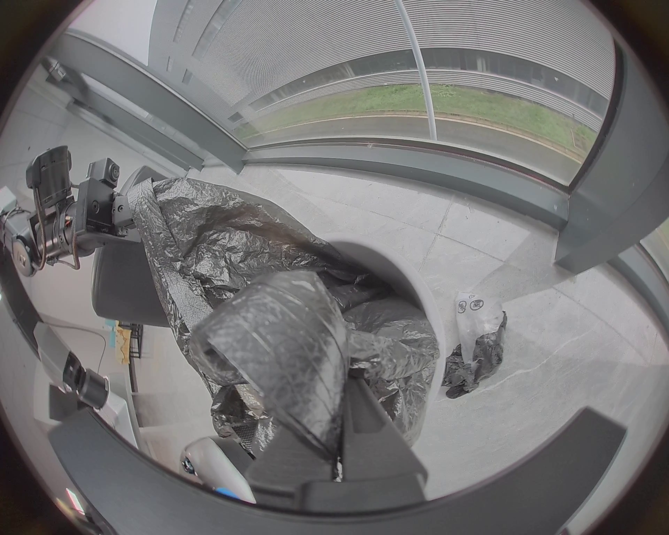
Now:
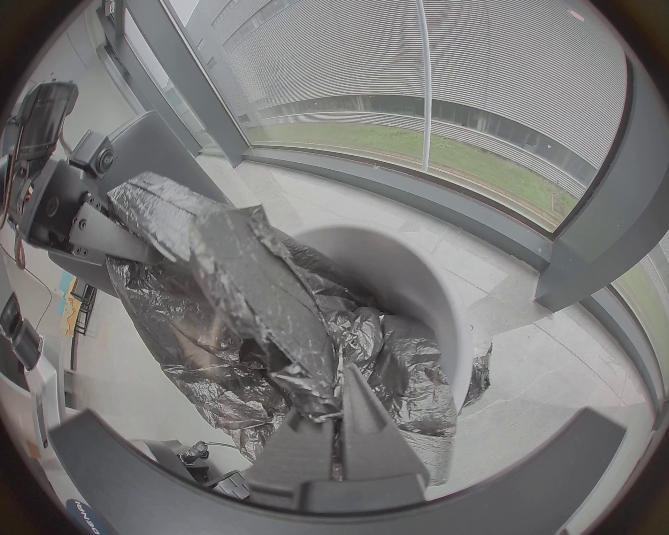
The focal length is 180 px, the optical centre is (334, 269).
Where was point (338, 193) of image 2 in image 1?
[340, 180]
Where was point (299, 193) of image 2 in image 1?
[303, 187]
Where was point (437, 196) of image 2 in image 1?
[438, 164]
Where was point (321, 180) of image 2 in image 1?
[321, 169]
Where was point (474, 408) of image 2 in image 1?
[493, 380]
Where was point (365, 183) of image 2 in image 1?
[363, 165]
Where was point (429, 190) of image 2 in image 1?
[429, 159]
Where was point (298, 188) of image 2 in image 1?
[301, 182]
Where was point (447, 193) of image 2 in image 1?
[449, 159]
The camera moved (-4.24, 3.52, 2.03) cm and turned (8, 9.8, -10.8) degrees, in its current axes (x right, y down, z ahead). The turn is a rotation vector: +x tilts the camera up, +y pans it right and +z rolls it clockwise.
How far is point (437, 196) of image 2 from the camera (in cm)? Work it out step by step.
Match in image 1: (438, 164)
Lens distortion: too large to triangulate
Estimated depth ≈ 38.5 cm
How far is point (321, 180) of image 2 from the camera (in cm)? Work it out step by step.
Match in image 1: (321, 169)
Lens distortion: too large to triangulate
Estimated depth ≈ 59.7 cm
